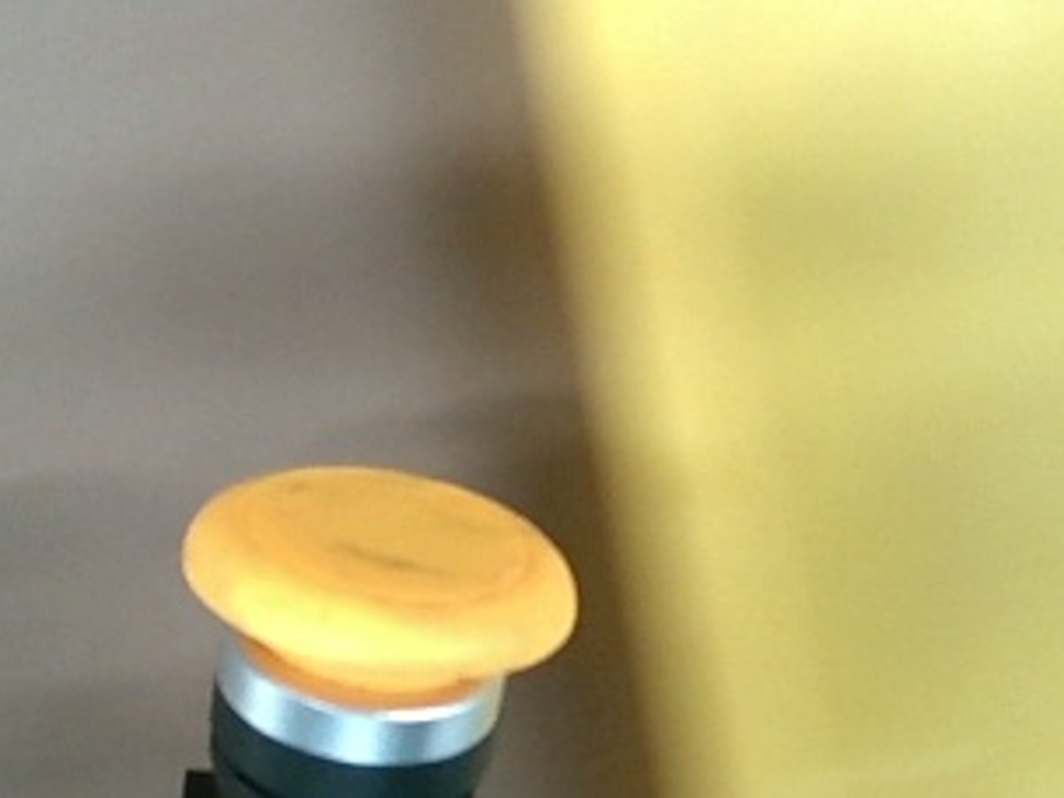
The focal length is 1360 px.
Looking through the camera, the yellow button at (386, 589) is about 12.7 centimeters away.
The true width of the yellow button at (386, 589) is 3.7 centimeters.
